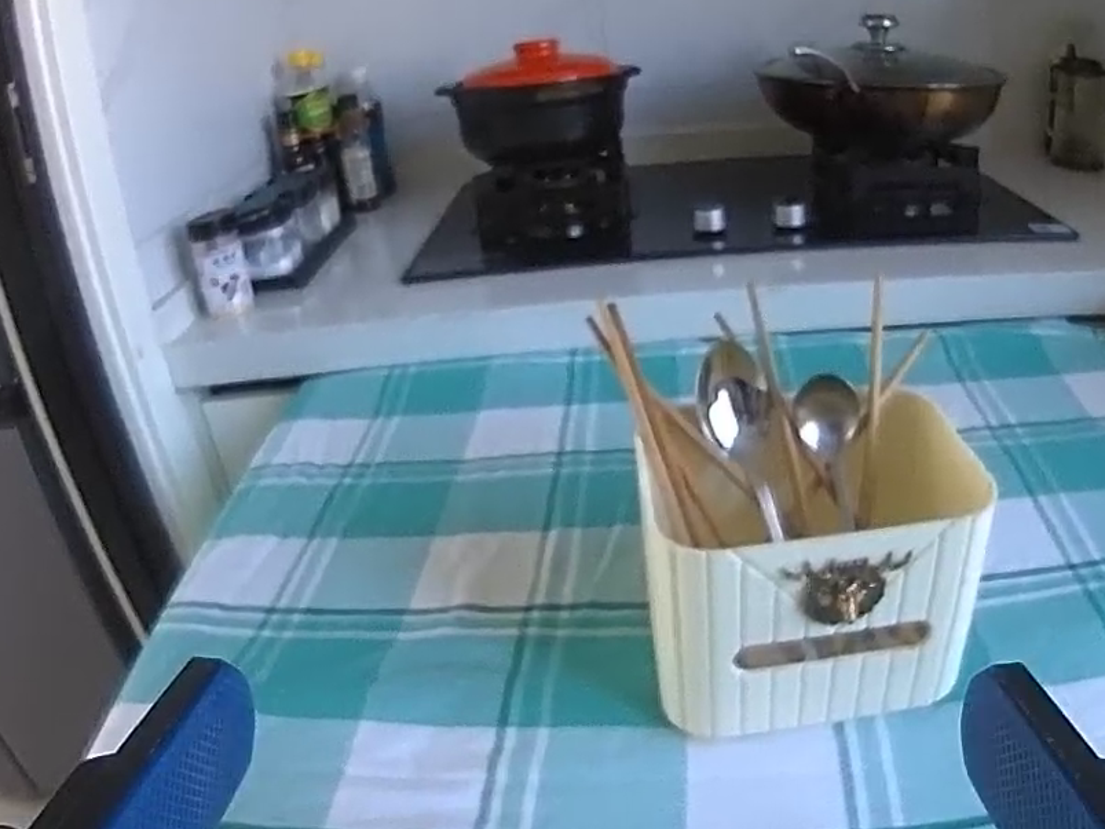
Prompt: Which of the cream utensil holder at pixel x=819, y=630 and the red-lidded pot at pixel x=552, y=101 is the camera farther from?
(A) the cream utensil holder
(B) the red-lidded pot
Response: B

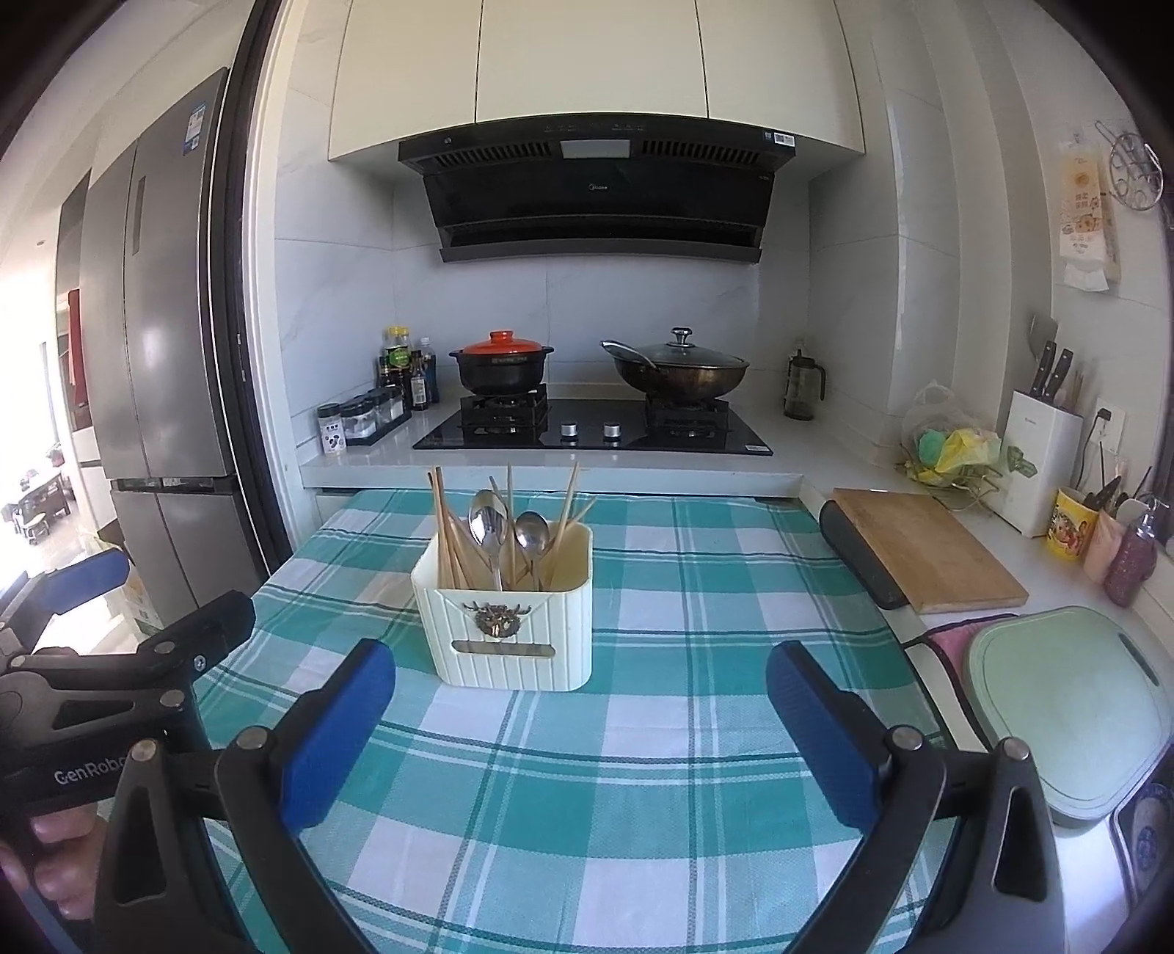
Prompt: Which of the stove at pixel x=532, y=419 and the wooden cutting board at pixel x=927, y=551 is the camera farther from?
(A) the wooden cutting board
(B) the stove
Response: B

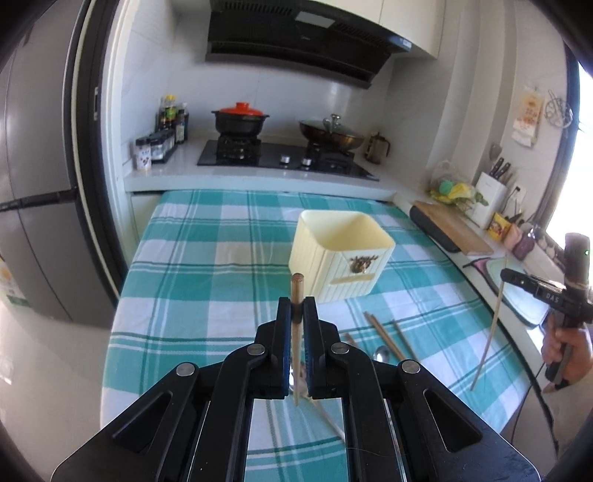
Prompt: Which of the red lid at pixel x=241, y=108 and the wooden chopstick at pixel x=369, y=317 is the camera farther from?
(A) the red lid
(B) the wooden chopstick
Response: A

